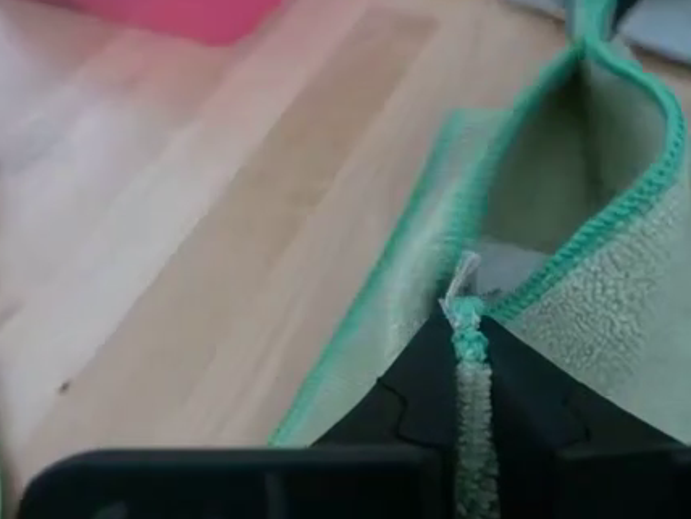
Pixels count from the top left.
Operator: What's the depth of the spot at column 160, row 256 in this frame? [centimeters] Format: JSON
Robot: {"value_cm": 24.4}
Operator: Looking at this photo, what's the depth of the spot at column 661, row 33? [centimeters] Format: JSON
Robot: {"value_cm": 24.7}
Operator: Figure out whether the spot at column 181, row 426 or the spot at column 399, row 135 is nearer the camera. Format: JSON
Robot: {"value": "spot at column 181, row 426"}
Operator: how far away is the spot at column 452, row 152 from the camera in this shot
[centimeters] Format: JSON
Robot: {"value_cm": 23.8}
